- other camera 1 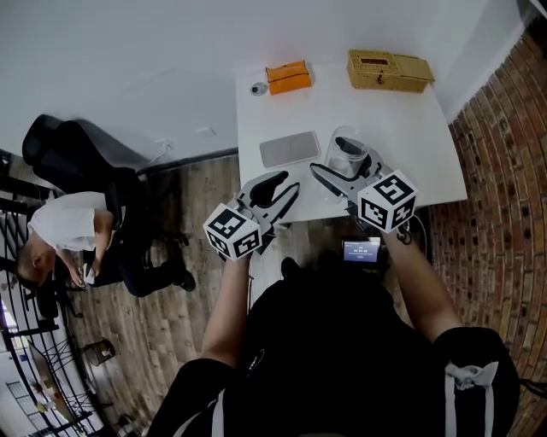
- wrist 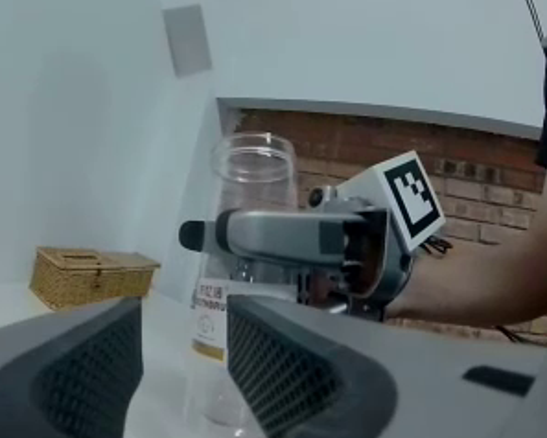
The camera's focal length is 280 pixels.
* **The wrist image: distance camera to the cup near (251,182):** 0.169 m
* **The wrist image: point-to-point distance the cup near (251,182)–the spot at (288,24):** 0.876 m
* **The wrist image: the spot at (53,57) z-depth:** 0.403 m
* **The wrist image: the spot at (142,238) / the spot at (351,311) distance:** 0.739 m
